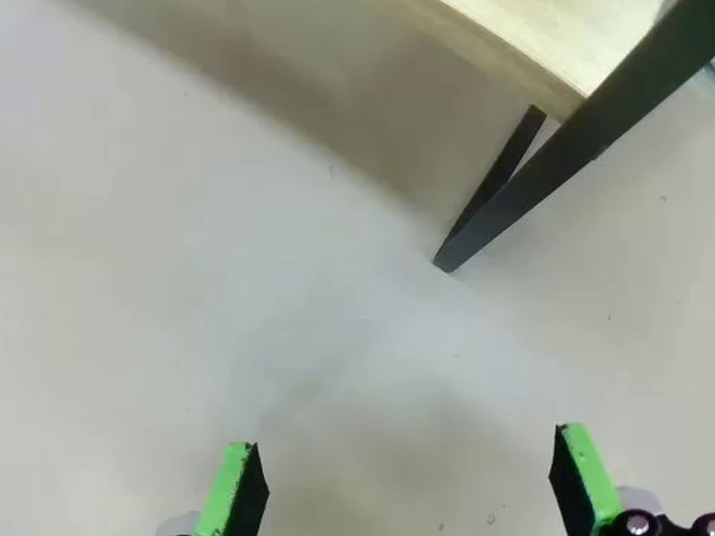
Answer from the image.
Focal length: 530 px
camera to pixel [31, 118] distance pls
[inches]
Approximately 10.2 in.
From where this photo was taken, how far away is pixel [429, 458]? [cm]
Approximately 24.1 cm.
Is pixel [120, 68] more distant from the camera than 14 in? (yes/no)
No.
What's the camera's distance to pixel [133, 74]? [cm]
Approximately 26.7 cm.
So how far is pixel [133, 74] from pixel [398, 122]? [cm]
Approximately 15.1 cm.
